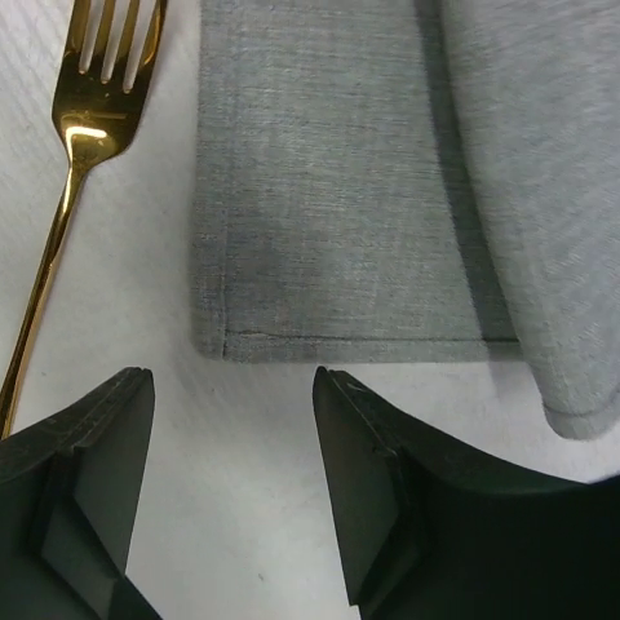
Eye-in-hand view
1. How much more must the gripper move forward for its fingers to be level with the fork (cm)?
Along where the gripper points, the separation between its tips and the fork is 5.1 cm.
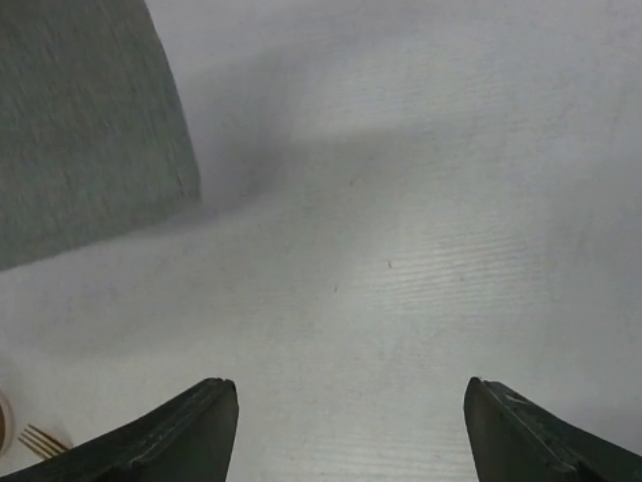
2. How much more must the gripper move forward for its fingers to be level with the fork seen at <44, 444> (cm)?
Along where the gripper points, the separation between its tips and the fork seen at <44, 444> is 10.8 cm.
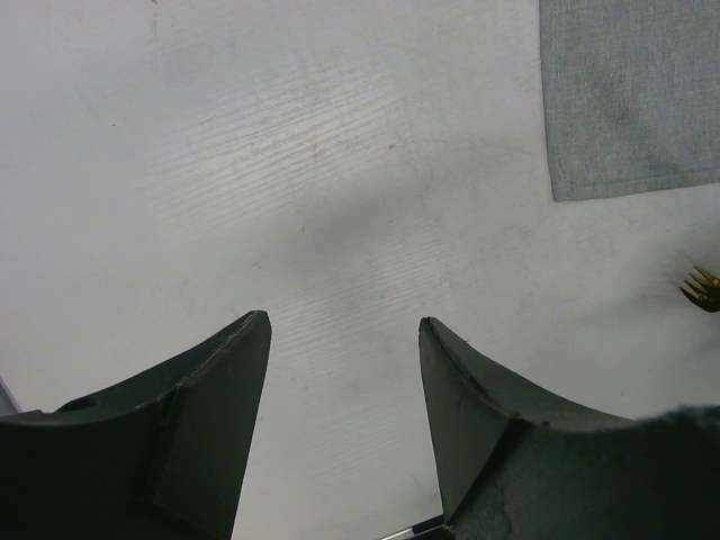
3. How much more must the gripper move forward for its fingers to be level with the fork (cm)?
Along where the gripper points, the separation between its tips and the fork is 11.0 cm.
